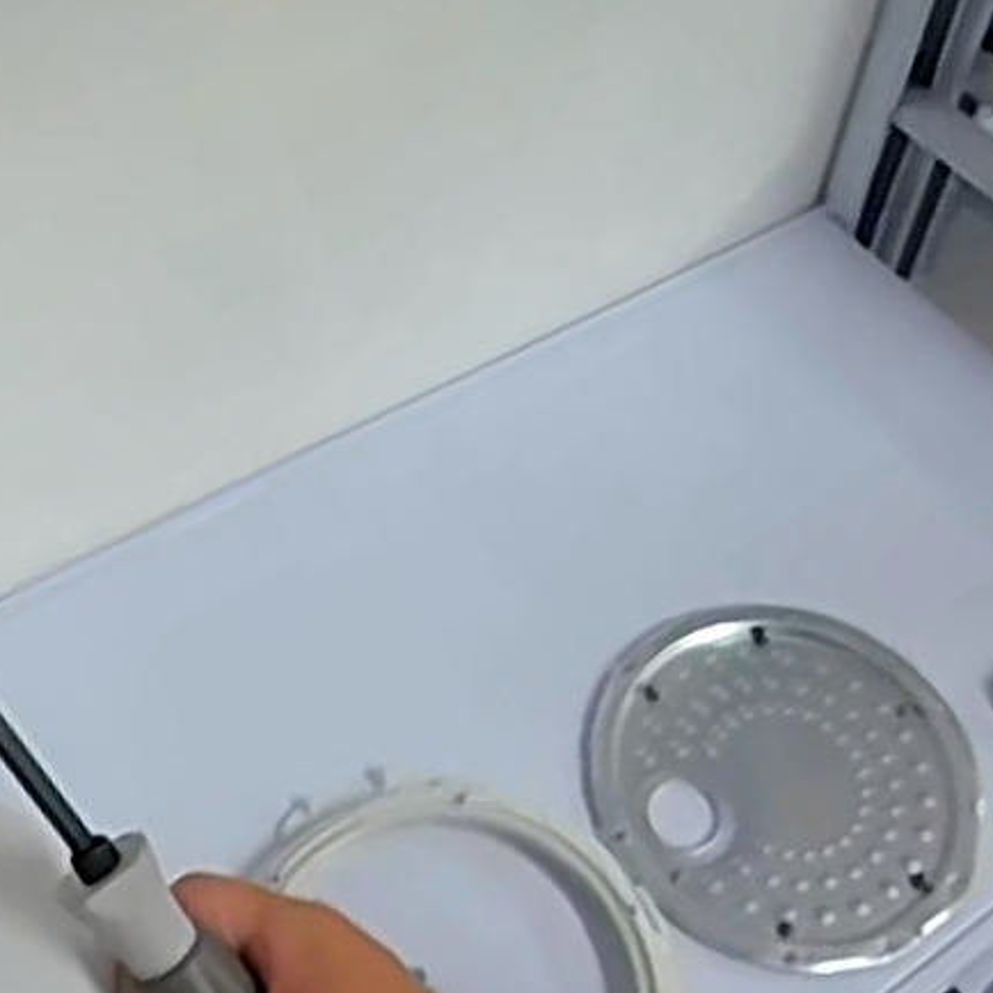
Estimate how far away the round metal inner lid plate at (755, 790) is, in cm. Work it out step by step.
Edges: (582, 790), (982, 790)
Actual span ≈ 19.3 cm
Span in the image = 982 − 582 = 400 px
Focal length ≈ 1520 px
Distance from the camera = focal length × actual span ÷ span in the image = 1520 × 19.3 ÷ 400 = 73.3 cm
